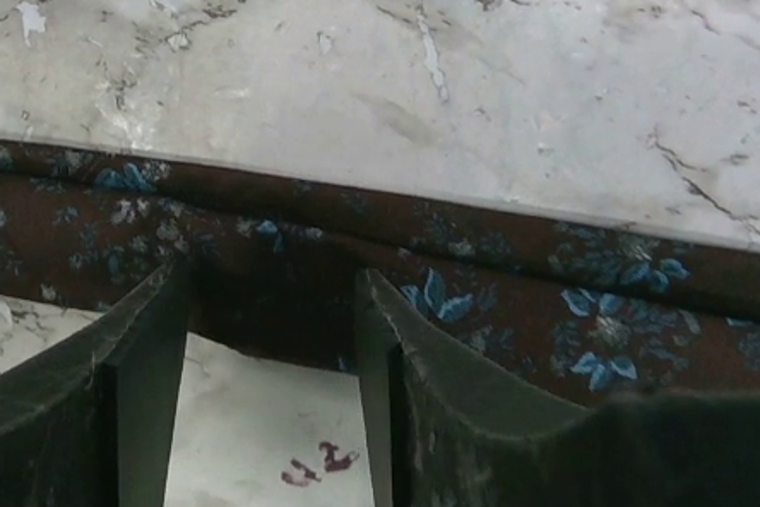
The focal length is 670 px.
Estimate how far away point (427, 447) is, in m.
0.072
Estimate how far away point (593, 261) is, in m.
0.147
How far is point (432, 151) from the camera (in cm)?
15.0
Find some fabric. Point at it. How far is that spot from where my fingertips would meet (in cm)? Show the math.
Where the fingertips would meet: at (270, 286), depth ≈ 14.9 cm
Fabric: at (589, 312), depth ≈ 14.2 cm
Forward = object depth − fingertip depth = 14.2 − 14.9 = -0.7 cm
Right of the fingertips ≈ 6.8 cm
Down from the fingertips ≈ 0.5 cm
Straight-line distance = √(forward² + right² + down²) = √((-0.7)² + 6.8² + 0.5²) = 6.9 cm
